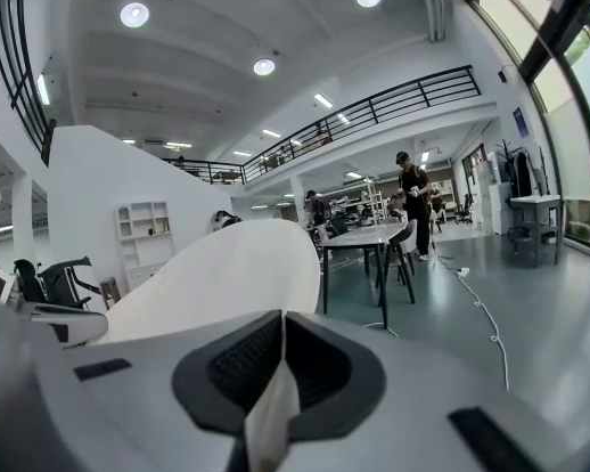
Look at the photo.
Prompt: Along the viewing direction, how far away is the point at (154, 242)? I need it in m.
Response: 2.550 metres.

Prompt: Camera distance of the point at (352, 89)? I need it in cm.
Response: 394.3 centimetres.

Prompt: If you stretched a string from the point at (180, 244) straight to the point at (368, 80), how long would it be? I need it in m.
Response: 6.188 metres.

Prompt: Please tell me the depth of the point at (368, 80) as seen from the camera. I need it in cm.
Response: 350.6 centimetres.

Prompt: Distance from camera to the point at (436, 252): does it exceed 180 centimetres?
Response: Yes.

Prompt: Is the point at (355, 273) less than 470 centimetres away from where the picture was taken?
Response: Yes.

